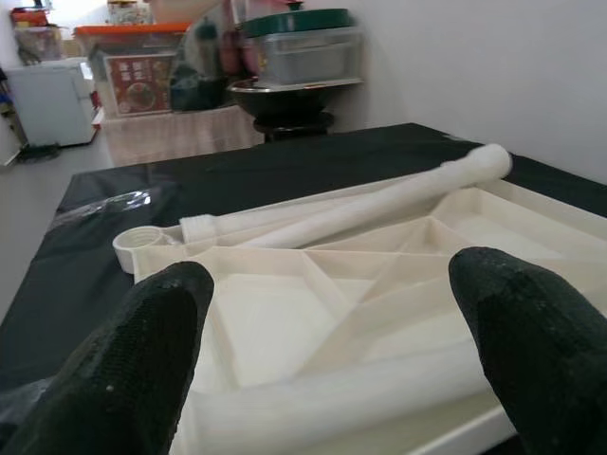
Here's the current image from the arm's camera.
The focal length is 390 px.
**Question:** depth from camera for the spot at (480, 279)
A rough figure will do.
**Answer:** The depth is 0.09 metres.

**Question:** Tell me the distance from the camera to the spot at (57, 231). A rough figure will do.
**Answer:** Looks like 0.54 metres.

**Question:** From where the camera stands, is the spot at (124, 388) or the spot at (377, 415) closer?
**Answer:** It's the spot at (124, 388).

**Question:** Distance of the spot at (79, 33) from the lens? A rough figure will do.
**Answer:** Approximately 1.17 metres.

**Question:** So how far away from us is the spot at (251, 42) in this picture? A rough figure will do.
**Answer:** I'd estimate 1.16 metres.

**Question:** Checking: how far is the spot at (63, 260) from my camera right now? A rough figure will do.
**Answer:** I'd say 0.47 metres.

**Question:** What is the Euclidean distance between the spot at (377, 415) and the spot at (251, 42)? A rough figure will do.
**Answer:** Approximately 1.18 metres.

